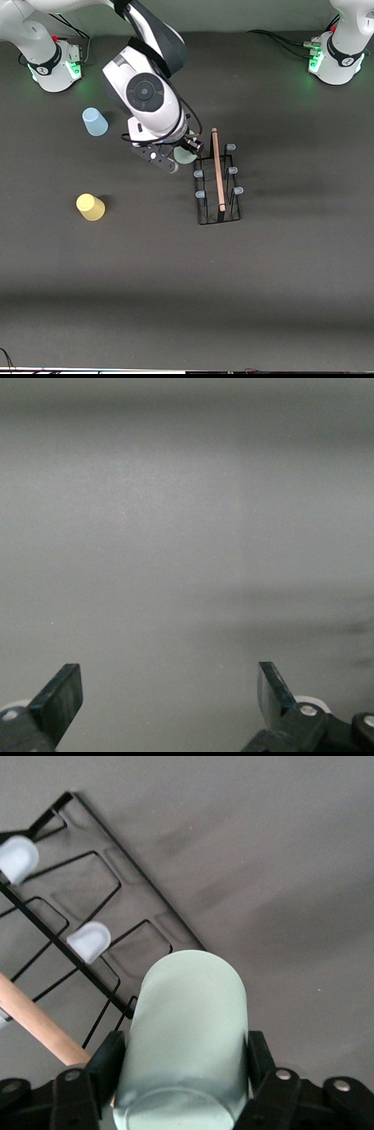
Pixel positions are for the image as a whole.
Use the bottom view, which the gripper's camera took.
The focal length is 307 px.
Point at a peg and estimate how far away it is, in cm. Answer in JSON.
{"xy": [88, 940], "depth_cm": 18.7}
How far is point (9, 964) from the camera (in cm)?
36.5
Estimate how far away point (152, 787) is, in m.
0.294
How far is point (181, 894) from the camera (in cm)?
33.4
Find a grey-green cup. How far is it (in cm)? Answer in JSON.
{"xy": [184, 1035], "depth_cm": 13.6}
